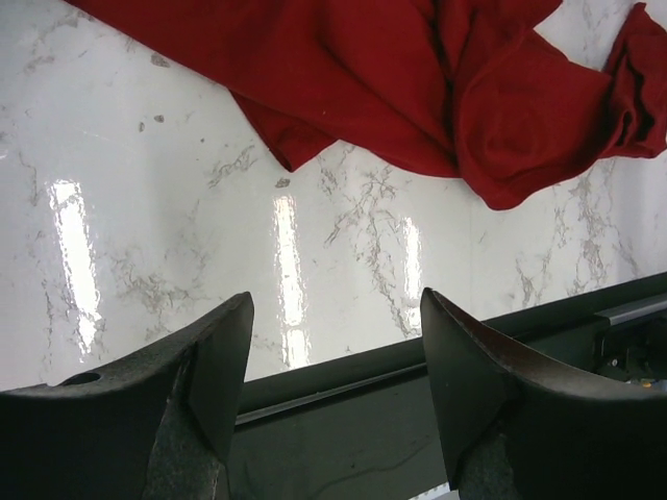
Q: Which of pixel (x=491, y=315) and pixel (x=427, y=181) is at the greater distance from the camera?
[A] pixel (x=427, y=181)
[B] pixel (x=491, y=315)
A: B
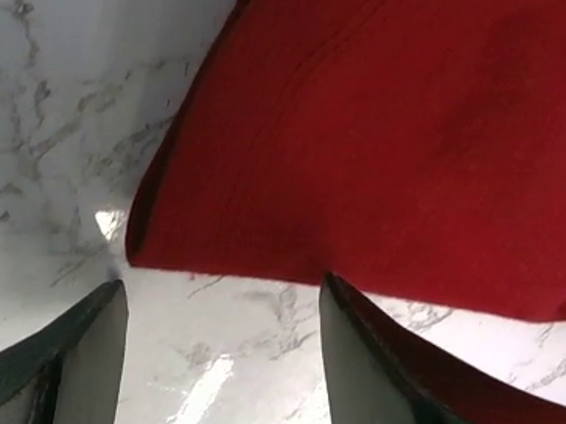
Q: Which of pixel (x=468, y=294) and pixel (x=517, y=403) is at the greater distance from the camera?
[A] pixel (x=517, y=403)
[B] pixel (x=468, y=294)
A: B
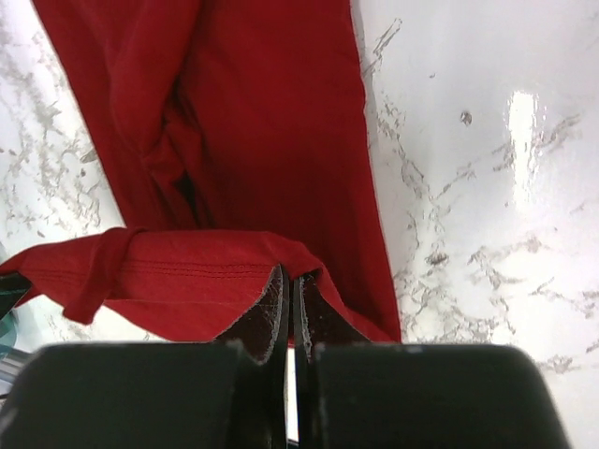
Q: Which of pixel (x=515, y=96) and pixel (x=250, y=56) is at the greater distance from the camera?
[A] pixel (x=250, y=56)
[B] pixel (x=515, y=96)
A: A
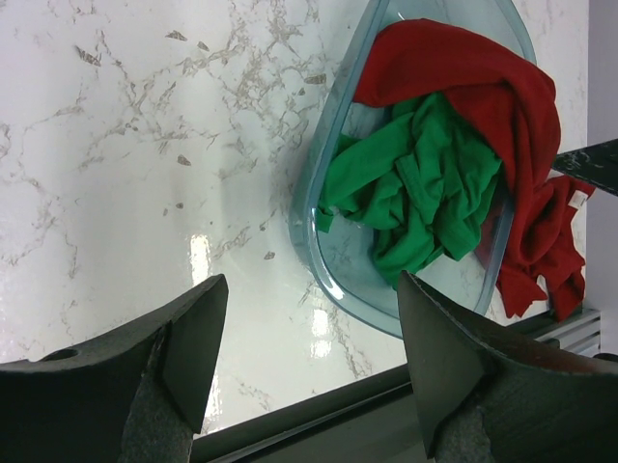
Q: Which of pixel (x=320, y=237) and pixel (x=28, y=29) is at the greater distance from the camera?
[A] pixel (x=28, y=29)
[B] pixel (x=320, y=237)
A: B
